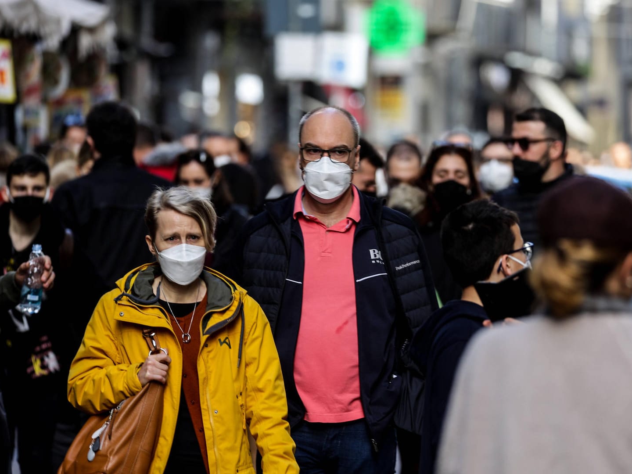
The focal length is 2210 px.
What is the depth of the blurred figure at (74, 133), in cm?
2084.4
